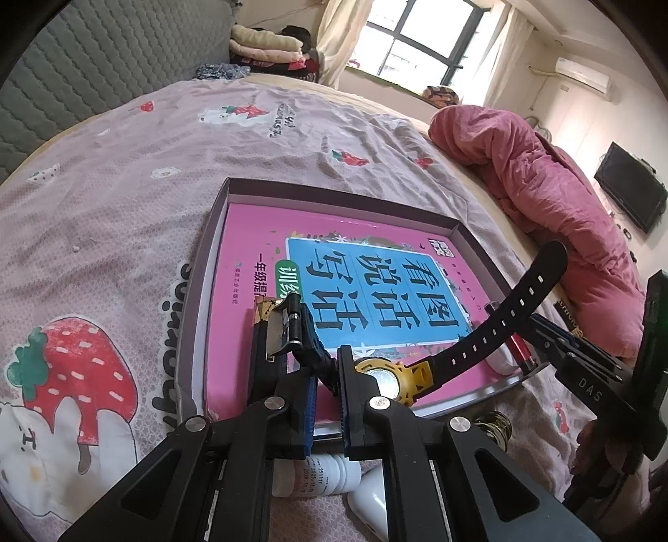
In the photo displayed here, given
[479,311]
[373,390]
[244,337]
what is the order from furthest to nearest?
[479,311], [244,337], [373,390]

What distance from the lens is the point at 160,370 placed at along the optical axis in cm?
12.3

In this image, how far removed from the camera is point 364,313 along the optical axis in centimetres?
19.6

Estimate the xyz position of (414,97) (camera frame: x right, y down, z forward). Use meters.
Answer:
(0.950, -2.120, 2.206)

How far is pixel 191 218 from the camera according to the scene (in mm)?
210

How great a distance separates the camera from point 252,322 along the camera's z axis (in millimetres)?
163

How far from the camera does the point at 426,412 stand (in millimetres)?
152

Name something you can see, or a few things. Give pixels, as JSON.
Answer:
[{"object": "gold-capped black tube", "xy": [262, 334]}, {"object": "strawberry-print sheet", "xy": [105, 217]}]

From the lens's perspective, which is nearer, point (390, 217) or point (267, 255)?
point (267, 255)

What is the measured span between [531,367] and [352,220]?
241 millimetres

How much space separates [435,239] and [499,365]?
18.8 cm

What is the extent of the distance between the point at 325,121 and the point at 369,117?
0.33 m

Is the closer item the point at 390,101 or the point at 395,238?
the point at 395,238

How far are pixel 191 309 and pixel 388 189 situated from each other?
35.2 centimetres

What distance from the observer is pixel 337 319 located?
7.31 inches

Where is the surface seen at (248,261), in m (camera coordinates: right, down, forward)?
(-0.065, -0.020, 0.198)

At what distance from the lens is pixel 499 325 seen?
11.1 cm

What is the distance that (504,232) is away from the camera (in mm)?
525
